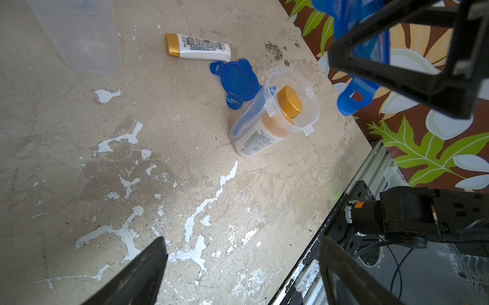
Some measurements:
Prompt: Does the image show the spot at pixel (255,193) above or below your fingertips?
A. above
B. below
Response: A

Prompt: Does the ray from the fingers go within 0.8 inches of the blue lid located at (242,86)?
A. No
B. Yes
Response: A

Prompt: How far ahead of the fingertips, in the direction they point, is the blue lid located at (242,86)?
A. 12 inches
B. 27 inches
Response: A

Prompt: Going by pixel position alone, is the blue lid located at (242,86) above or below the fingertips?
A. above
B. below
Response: A

